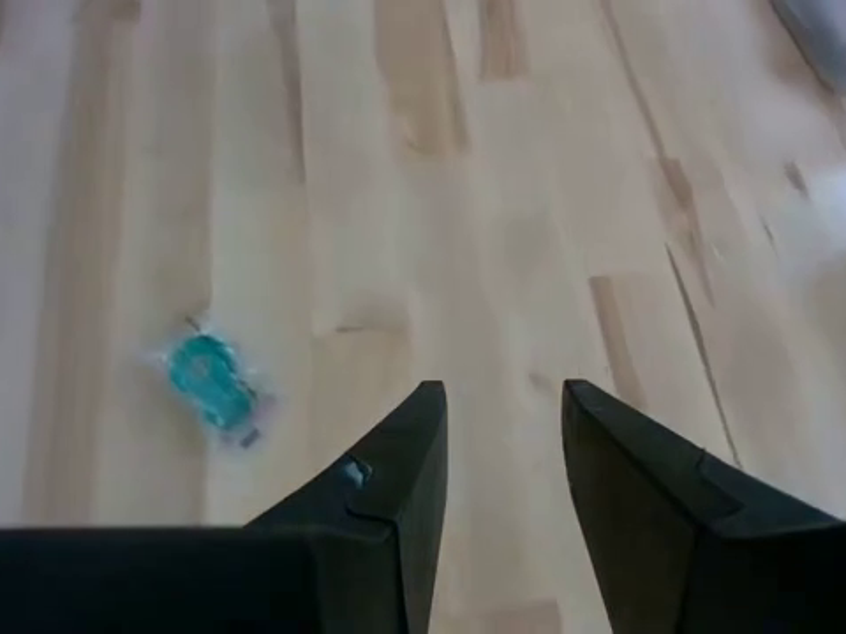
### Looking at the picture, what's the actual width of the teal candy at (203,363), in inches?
Somewhere near 0.9 in.

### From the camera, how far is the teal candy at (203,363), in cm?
About 24.0 cm from the camera.

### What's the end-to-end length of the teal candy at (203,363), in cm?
Around 4.3 cm, longest side.

